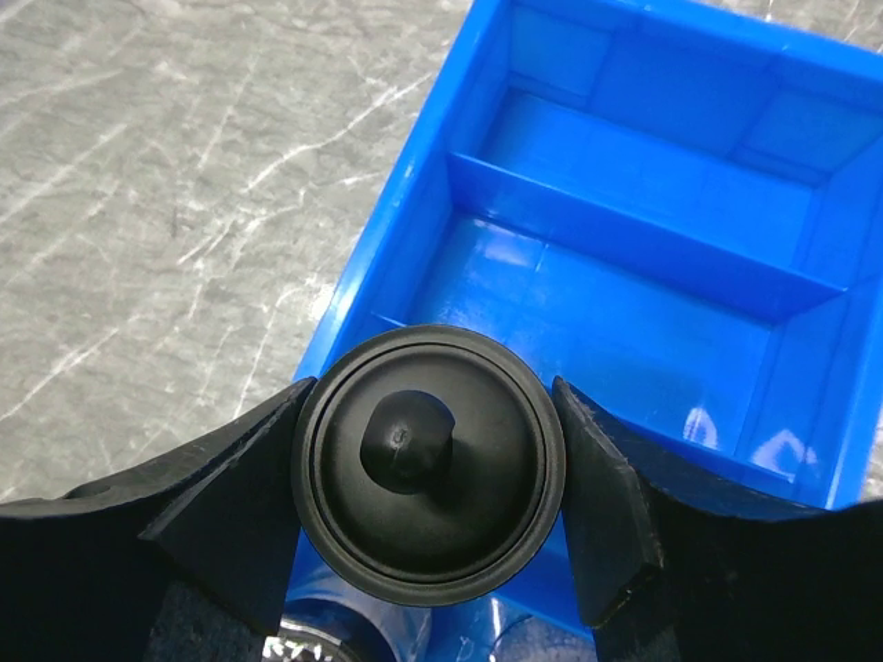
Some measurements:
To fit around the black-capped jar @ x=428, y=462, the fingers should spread 6.0 cm.
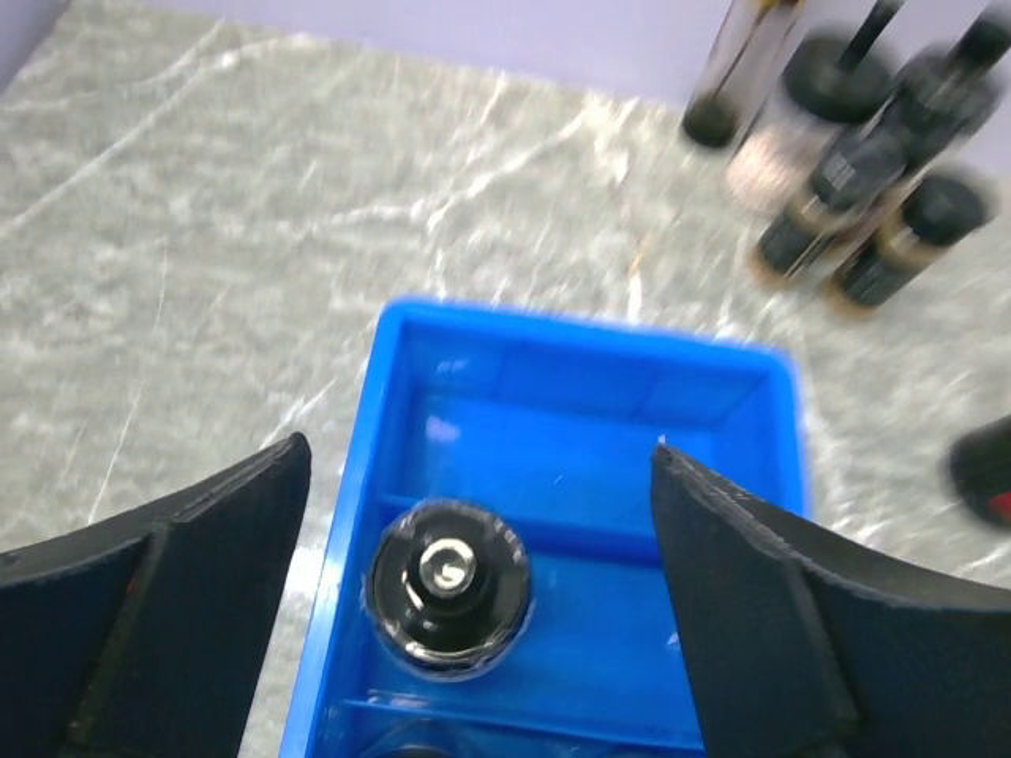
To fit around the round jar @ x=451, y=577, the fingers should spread 5.6 cm.
